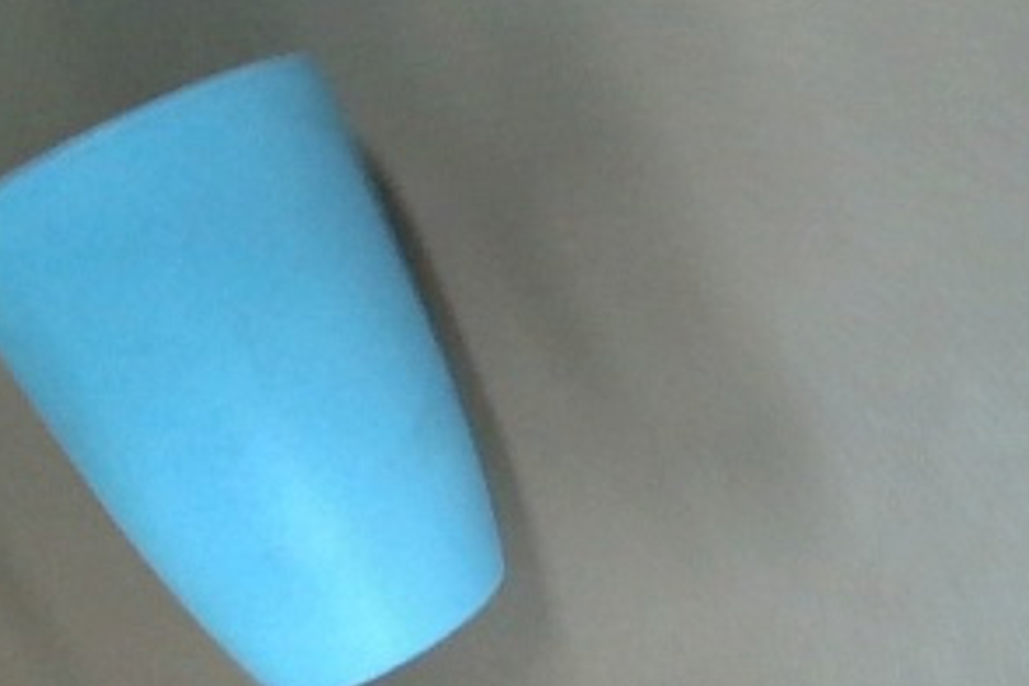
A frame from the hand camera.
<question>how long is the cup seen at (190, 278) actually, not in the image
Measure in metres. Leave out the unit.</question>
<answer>0.104</answer>
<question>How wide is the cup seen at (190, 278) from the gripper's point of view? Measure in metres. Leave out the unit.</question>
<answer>0.065</answer>
